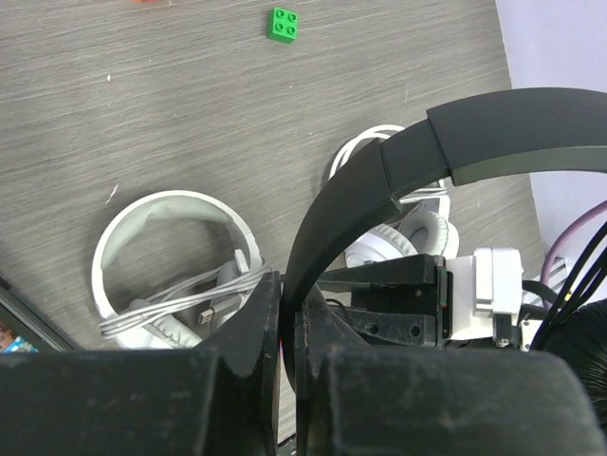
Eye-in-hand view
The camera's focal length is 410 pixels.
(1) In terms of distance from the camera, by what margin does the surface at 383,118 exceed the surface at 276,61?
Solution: The distance from the camera to the surface at 383,118 exceeds that to the surface at 276,61 by 81 mm.
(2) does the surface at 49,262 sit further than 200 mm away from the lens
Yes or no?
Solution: Yes
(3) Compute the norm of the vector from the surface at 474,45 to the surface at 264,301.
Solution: Taking depth into account, the surface at 474,45 and the surface at 264,301 are 718 mm apart.
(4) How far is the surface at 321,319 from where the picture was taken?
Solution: The image puts the surface at 321,319 at a depth of 95 mm.
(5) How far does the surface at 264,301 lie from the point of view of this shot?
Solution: In camera coordinates, the surface at 264,301 has a depth of 109 mm.
